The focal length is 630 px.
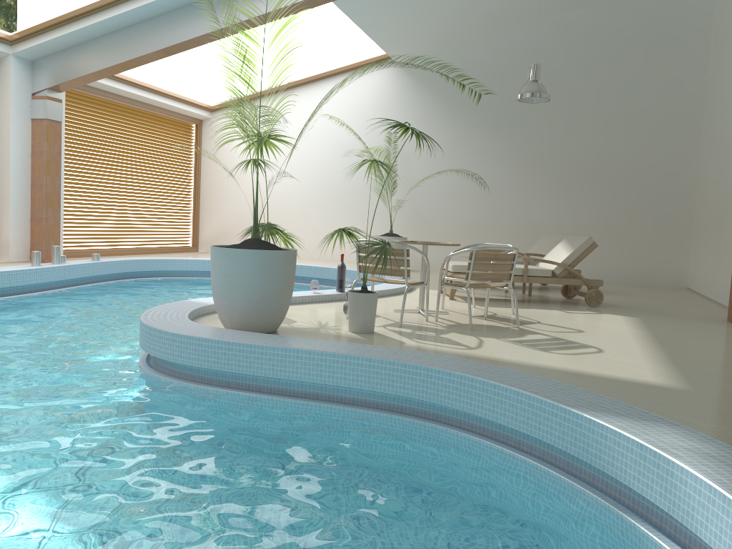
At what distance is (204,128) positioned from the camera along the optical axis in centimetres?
1439

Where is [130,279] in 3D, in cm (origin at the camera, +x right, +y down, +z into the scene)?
(-389, 8, 1047)

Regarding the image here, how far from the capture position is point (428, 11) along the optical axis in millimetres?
10501

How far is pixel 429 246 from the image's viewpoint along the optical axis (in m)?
12.9

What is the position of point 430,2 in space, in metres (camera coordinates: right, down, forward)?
(1.03, -4.35, 10.14)

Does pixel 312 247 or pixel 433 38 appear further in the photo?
pixel 312 247

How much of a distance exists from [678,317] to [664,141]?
18.0 ft

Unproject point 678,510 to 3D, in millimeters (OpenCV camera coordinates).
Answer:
(1124, 849, 2278)

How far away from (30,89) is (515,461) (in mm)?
9482

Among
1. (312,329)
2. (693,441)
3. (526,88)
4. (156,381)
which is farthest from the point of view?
(526,88)

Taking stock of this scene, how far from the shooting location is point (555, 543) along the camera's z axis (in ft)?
7.66

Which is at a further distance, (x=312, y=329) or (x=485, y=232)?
(x=485, y=232)

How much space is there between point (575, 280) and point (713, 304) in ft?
8.15

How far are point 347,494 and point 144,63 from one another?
8354 millimetres

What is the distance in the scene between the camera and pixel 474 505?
8.58 feet

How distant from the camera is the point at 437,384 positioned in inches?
142

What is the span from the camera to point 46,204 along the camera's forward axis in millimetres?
9708

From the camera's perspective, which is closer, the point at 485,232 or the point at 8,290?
the point at 8,290

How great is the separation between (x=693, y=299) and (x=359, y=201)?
6600 mm

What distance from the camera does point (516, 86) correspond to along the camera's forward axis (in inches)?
480

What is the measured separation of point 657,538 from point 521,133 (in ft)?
35.0

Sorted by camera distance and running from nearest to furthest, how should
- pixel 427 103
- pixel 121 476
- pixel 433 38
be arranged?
1. pixel 121 476
2. pixel 433 38
3. pixel 427 103

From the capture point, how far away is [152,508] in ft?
8.01
